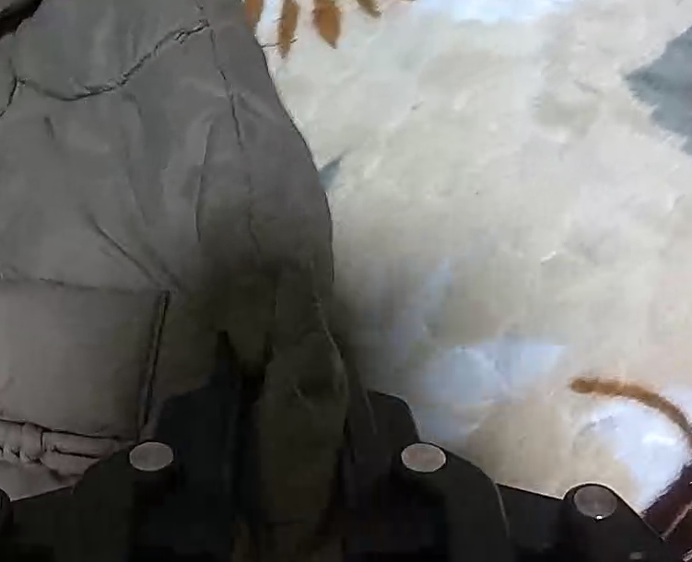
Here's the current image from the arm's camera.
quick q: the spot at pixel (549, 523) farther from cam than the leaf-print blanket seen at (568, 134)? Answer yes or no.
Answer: No.
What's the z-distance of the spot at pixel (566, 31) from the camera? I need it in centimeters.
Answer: The camera is 16.4 cm from the spot at pixel (566, 31).
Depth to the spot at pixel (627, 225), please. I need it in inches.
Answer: It's roughly 5.5 in from the lens.
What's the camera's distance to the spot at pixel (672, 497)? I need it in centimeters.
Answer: Roughly 11.7 cm.
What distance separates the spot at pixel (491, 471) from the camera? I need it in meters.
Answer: Its depth is about 0.129 m.
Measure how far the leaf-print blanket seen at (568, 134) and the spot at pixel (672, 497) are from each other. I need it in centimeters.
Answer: It comes to 10.3 cm.
